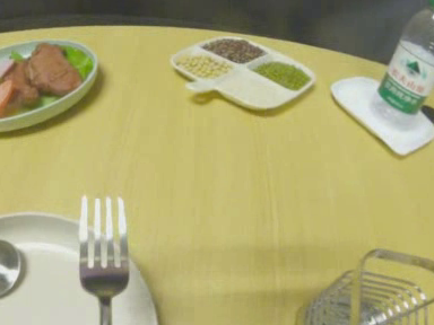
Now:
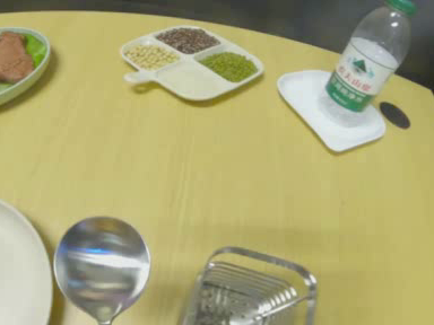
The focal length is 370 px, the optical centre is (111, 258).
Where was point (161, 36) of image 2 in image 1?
[207, 47]
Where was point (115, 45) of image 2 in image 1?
[164, 56]
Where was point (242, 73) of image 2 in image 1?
[298, 82]
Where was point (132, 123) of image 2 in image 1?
[200, 134]
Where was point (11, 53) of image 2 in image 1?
[54, 64]
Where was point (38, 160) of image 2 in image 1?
[105, 176]
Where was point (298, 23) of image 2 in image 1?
[328, 32]
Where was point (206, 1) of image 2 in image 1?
[236, 13]
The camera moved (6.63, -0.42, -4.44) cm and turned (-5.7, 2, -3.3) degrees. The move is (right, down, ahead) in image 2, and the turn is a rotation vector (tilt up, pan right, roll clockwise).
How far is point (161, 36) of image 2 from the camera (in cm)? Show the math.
In image 1: (207, 47)
Lens distortion: too large to triangulate
Estimated depth ≈ 43.9 cm
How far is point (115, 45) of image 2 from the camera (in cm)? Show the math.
In image 1: (164, 56)
Lens distortion: too large to triangulate
Estimated depth ≈ 45.7 cm
